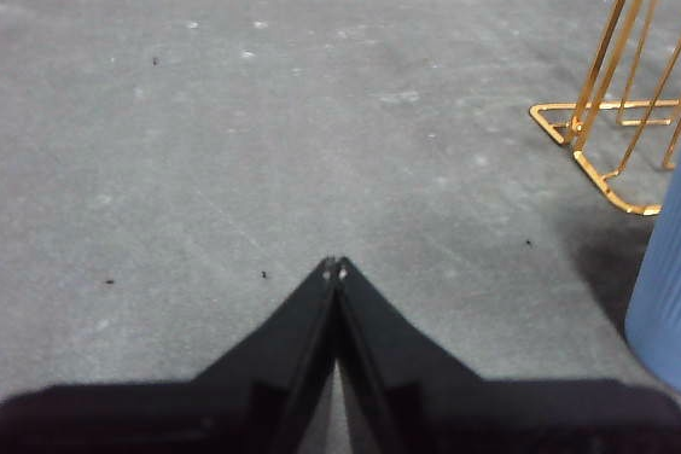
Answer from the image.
Question: fingers to the light blue ribbed cup at pixel (x=668, y=326) how far
[cm]
Answer: 16.6

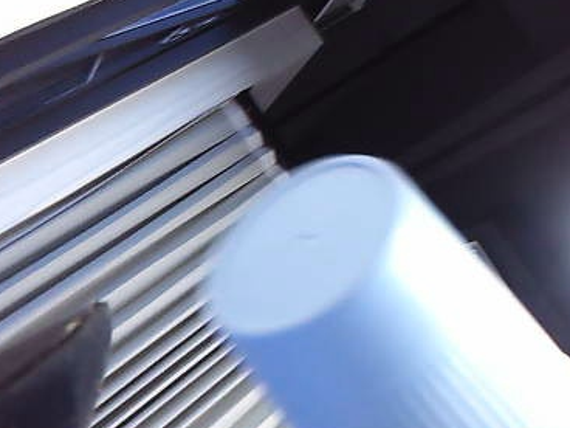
Question: fingers to the light blue ribbed cup how far
[cm]
Answer: 2.3

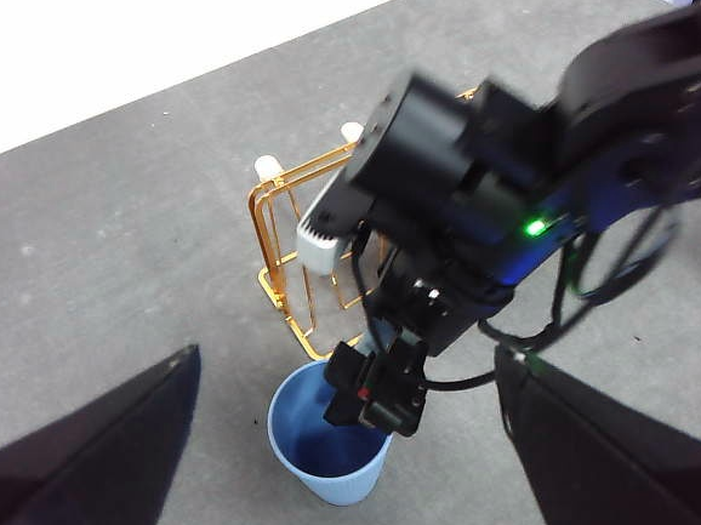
Question: fingers to the light blue ribbed cup how far
[cm]
Answer: 34.1

